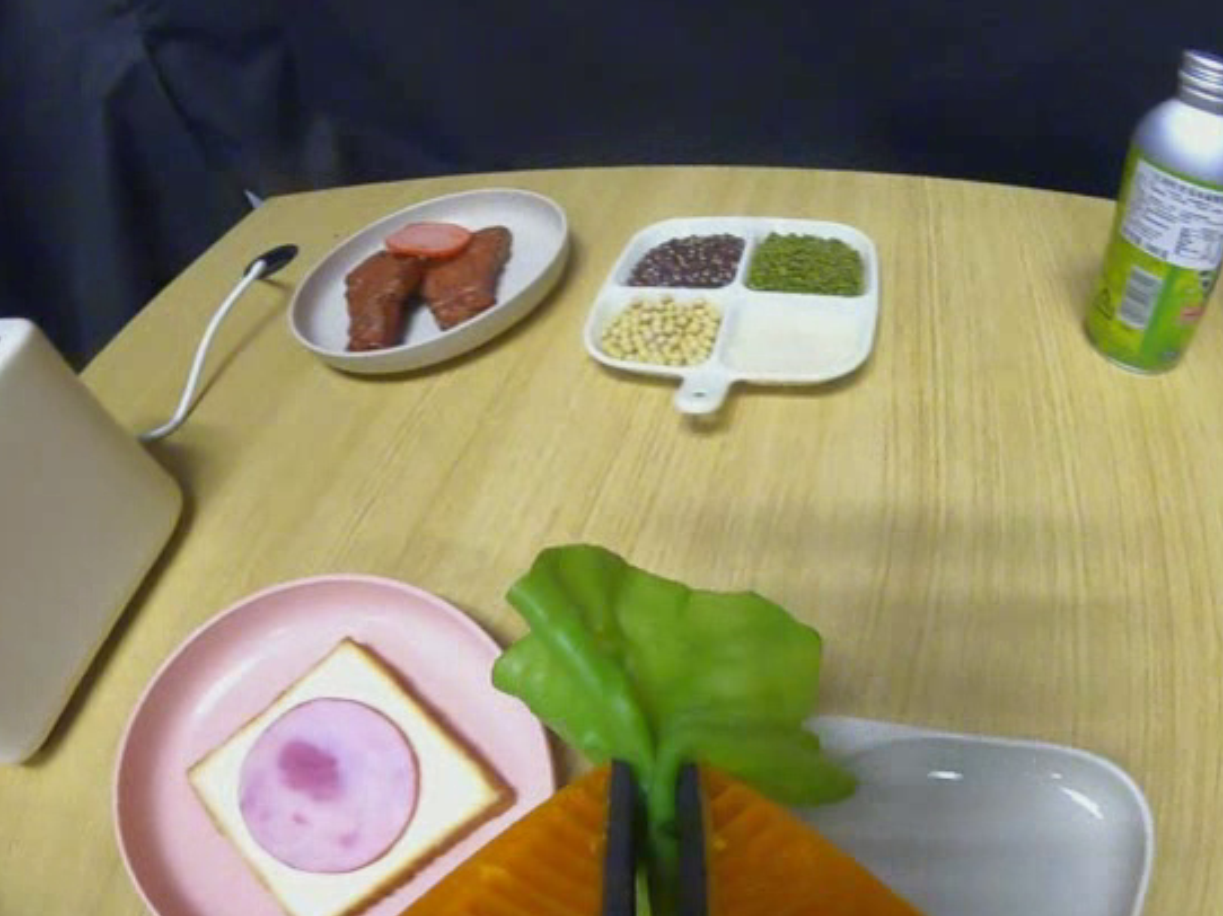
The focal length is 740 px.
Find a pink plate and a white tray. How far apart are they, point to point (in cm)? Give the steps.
Pink plate: pixel (262, 641), depth ≈ 29.3 cm
White tray: pixel (763, 314), depth ≈ 39.6 cm
Offset across the image ≈ 30.1 cm
Depth offset = 39.6 - 29.3 = 10.3 cm
Distance = sqrt(offset across the image^2 + depth offset^2) = sqrt(30.1^2 + 10.3^2) = 31.8 cm
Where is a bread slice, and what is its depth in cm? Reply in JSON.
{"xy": [463, 795], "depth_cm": 22.4}
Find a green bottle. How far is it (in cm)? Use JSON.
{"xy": [1185, 179], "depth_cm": 23.7}
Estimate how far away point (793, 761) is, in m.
0.153
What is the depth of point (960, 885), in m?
0.191
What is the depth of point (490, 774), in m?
0.233
